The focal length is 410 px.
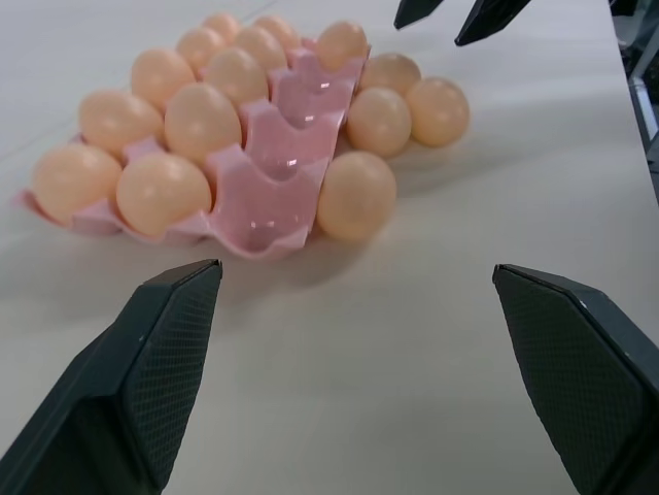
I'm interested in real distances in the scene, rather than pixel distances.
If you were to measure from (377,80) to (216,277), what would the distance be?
0.191 metres

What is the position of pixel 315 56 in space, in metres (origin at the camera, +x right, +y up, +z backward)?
(-0.009, 0.131, -0.274)

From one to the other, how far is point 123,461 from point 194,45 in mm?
253

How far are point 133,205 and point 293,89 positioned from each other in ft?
0.402

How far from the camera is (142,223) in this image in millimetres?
163

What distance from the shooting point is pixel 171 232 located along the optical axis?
16.6 centimetres

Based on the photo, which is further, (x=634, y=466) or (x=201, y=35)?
(x=201, y=35)

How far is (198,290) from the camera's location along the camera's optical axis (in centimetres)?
8.5

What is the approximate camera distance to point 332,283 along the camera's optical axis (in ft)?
0.602

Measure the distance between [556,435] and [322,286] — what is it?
4.64 inches

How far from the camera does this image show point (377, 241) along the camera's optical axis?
19.8 cm

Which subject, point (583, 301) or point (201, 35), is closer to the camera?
point (583, 301)

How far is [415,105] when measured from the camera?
227mm

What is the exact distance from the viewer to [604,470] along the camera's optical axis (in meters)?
0.063

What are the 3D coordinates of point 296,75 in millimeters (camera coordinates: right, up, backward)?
(-20, 103, -241)

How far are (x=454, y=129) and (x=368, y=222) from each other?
9.1 centimetres

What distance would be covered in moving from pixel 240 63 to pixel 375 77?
0.082 m

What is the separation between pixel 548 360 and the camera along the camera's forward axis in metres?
0.079

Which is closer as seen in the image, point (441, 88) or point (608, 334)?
point (608, 334)

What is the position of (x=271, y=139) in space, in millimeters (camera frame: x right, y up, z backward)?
(-29, 54, -202)

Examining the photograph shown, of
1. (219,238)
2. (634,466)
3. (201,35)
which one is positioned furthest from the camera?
(201,35)

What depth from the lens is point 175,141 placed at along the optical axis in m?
0.185

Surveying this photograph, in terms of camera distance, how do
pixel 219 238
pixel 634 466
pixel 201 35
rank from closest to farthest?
pixel 634 466 < pixel 219 238 < pixel 201 35
